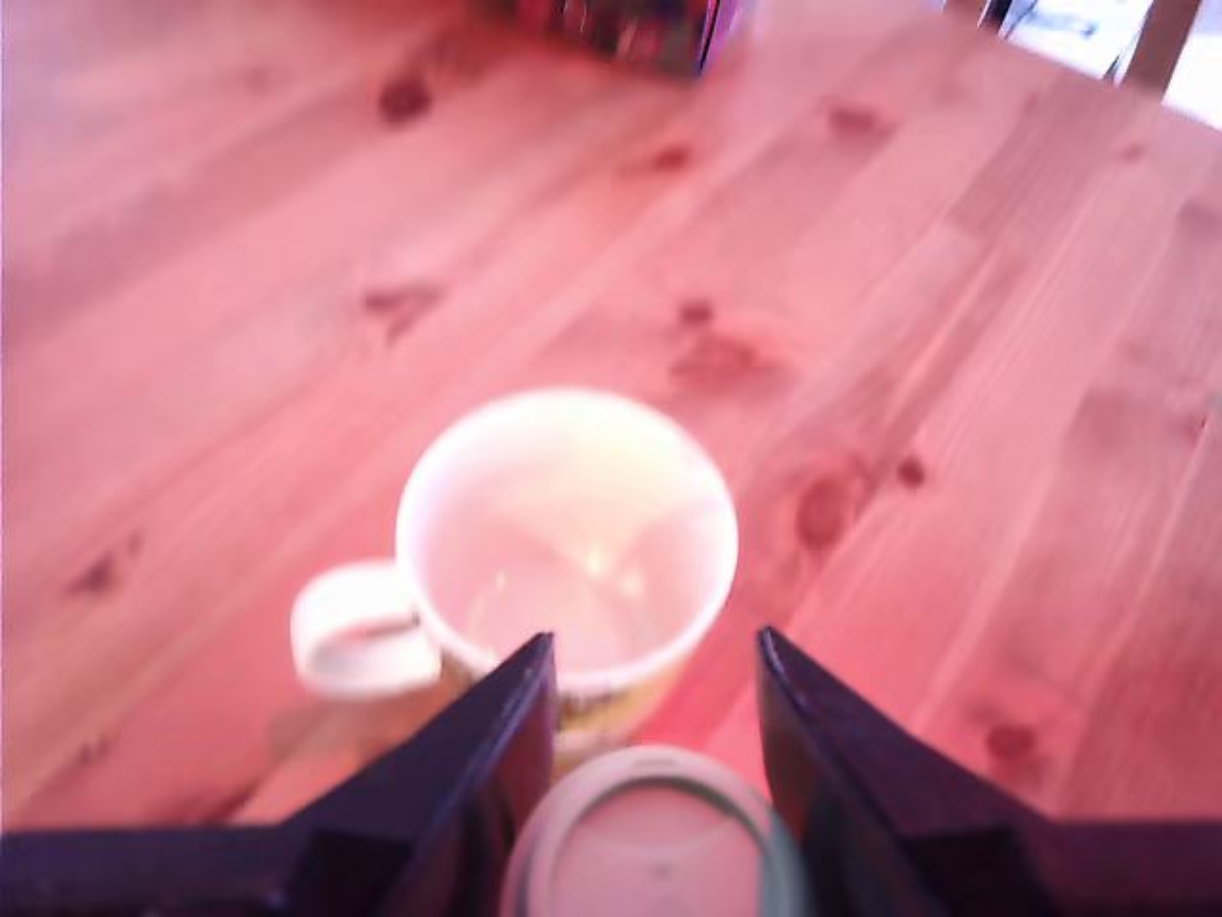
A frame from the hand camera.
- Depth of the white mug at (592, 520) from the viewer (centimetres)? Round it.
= 26
